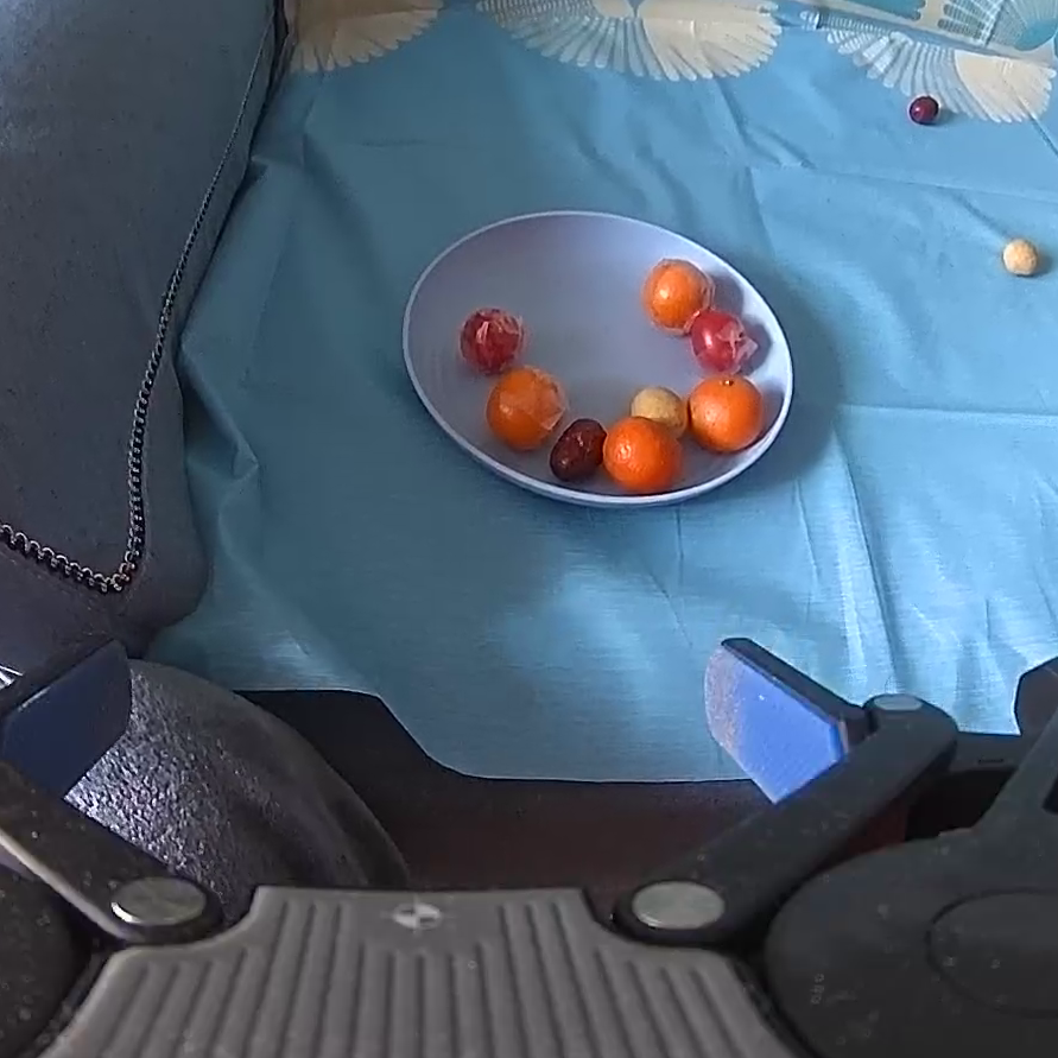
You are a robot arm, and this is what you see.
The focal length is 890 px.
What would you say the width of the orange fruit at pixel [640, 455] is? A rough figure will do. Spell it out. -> Four centimetres.
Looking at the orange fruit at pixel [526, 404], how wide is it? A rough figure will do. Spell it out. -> Four centimetres.
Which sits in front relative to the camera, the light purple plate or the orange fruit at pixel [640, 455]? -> The orange fruit.
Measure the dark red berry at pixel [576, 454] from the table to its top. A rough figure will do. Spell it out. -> Two centimetres.
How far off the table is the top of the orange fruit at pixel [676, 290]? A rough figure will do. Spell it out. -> Three centimetres.
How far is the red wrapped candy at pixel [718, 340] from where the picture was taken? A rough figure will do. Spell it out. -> Forty-three centimetres.
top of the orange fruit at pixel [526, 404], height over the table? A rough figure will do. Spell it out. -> Three centimetres.
